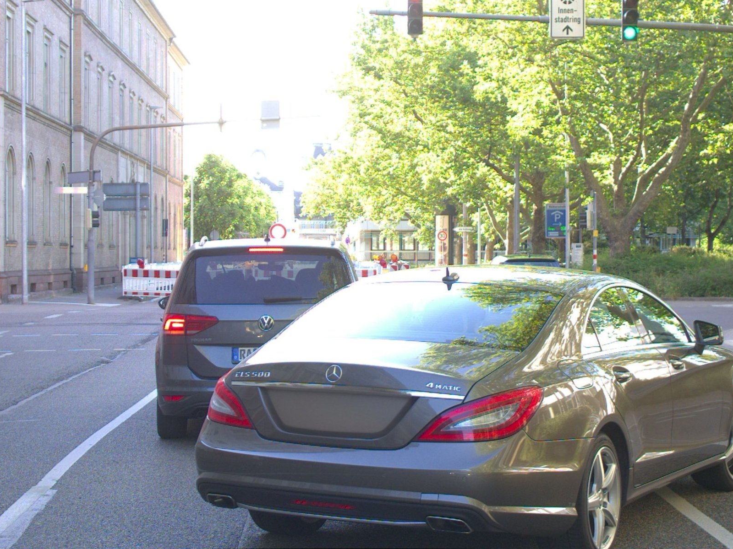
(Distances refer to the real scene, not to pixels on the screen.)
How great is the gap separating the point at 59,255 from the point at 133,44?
1823cm

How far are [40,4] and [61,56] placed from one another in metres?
4.49

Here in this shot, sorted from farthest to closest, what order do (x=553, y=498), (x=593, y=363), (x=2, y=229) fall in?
(x=2, y=229) → (x=593, y=363) → (x=553, y=498)

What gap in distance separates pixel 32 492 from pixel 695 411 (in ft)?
13.9

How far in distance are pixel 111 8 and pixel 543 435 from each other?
5614cm

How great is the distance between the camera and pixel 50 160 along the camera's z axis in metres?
49.8

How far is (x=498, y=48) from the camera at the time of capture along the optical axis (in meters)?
57.3

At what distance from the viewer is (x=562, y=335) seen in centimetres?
739

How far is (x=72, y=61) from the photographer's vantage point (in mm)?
53727

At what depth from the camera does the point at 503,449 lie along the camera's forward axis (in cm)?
668

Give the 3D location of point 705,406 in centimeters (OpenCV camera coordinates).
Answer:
(188, 73, 876)

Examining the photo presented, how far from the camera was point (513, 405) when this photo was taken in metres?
6.77

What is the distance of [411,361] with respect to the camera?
273 inches

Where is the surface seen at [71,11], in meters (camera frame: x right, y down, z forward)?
(-10.07, -8.96, 53.45)

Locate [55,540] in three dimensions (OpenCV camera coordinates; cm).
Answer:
(-166, 141, 836)

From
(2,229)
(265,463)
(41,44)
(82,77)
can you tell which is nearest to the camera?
(265,463)

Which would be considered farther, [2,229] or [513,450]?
[2,229]

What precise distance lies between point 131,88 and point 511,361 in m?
61.0

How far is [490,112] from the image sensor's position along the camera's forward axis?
6512 cm

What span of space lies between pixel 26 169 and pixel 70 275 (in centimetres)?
709

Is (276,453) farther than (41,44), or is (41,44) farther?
(41,44)

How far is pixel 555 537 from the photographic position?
6932 millimetres

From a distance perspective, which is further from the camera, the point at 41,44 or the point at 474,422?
the point at 41,44
